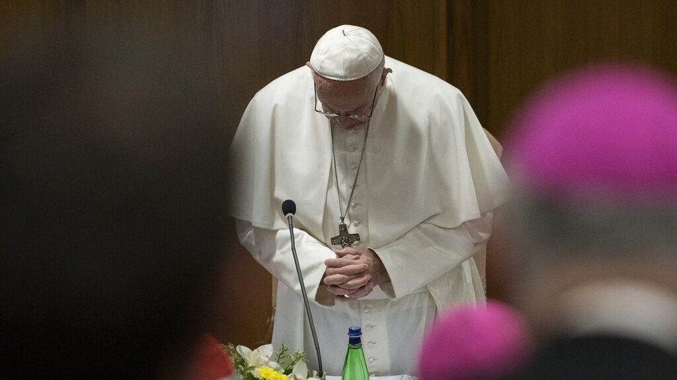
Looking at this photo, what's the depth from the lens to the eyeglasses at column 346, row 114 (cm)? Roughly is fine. 279
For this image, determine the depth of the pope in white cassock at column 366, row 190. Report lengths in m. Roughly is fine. 2.93
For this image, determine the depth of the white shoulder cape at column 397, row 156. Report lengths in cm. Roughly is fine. 293
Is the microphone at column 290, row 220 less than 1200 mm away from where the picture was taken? no
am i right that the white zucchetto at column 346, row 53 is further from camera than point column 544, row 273 yes
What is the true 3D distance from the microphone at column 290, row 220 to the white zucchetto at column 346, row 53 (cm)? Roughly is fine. 44
